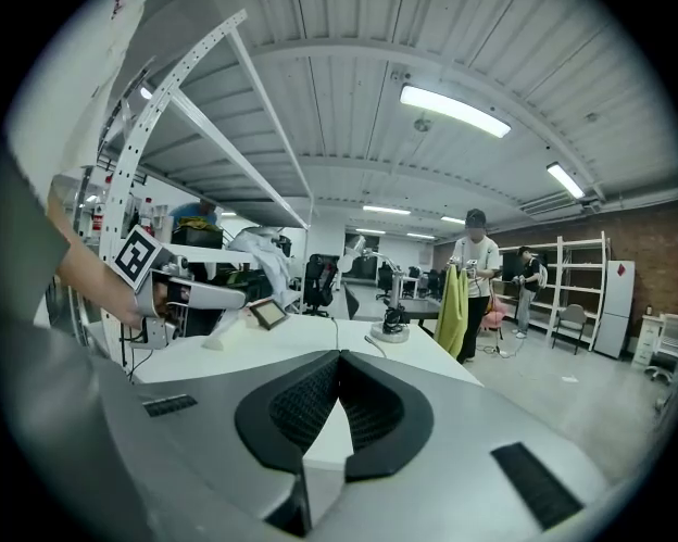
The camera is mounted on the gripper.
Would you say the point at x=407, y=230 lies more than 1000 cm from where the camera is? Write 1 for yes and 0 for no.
0
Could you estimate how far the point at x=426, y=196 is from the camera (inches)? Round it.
roughly 136 in
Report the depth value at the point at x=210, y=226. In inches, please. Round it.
roughly 33 in
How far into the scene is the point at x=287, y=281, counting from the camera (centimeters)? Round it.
roughly 125 cm
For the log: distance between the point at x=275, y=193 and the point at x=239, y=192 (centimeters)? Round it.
roughly 25 cm
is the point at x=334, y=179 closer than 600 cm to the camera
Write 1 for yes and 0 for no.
1
